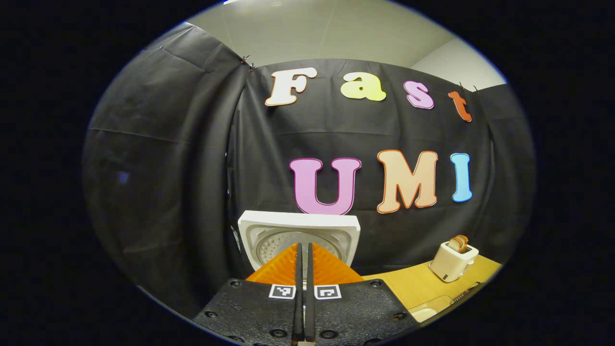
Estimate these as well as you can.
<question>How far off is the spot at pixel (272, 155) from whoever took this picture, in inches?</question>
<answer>Roughly 27.3 inches.</answer>
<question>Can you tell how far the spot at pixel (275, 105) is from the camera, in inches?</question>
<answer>I'd say 28.2 inches.</answer>
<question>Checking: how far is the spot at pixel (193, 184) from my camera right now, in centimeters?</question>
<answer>I'd estimate 46.4 centimeters.</answer>
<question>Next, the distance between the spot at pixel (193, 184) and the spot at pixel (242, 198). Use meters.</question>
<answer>Best guess: 0.227 meters.</answer>
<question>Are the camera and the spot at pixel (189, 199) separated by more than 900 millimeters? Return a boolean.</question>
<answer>false</answer>
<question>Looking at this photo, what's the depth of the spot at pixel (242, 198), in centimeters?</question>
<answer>Roughly 61.7 centimeters.</answer>
